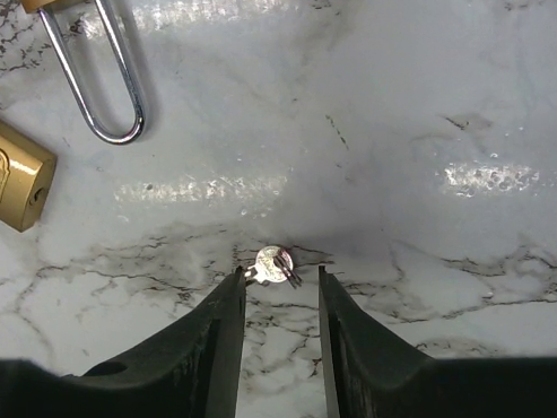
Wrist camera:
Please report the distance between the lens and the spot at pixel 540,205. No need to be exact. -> 14 centimeters
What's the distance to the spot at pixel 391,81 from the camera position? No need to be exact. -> 14 centimeters
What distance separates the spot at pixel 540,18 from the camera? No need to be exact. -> 12 centimeters
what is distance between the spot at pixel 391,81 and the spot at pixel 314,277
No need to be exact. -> 8 centimeters
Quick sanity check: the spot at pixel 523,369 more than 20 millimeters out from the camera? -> Yes
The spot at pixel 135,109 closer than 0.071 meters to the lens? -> No
